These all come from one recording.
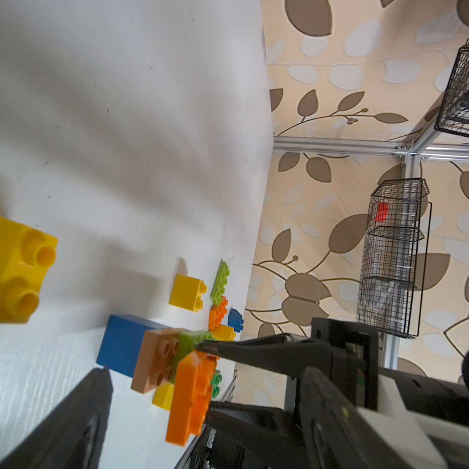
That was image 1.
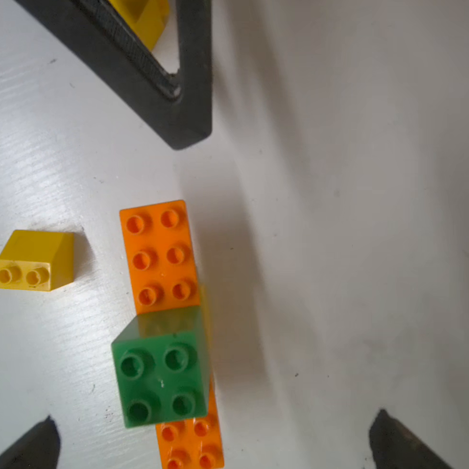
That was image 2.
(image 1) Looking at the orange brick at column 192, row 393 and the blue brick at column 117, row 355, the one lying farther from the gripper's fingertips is the blue brick.
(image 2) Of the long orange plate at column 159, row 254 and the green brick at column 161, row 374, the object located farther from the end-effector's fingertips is the long orange plate.
